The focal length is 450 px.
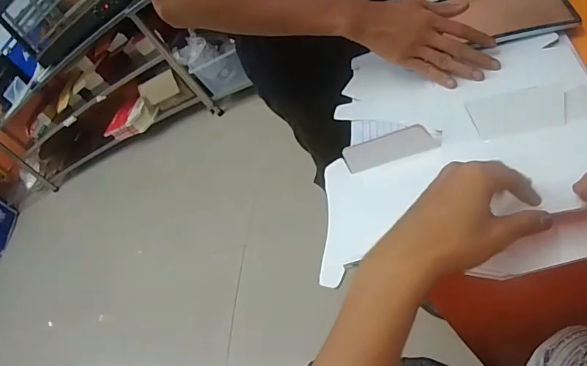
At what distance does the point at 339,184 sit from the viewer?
1.706 ft

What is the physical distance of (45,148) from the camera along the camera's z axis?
9.800 feet

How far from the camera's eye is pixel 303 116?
0.698 metres

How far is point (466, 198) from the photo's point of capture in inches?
11.77

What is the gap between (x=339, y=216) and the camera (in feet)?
1.629

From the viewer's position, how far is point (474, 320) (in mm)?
1164

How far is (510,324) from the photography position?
109.0cm

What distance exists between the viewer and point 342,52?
60.8 cm

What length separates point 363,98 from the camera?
58.7cm
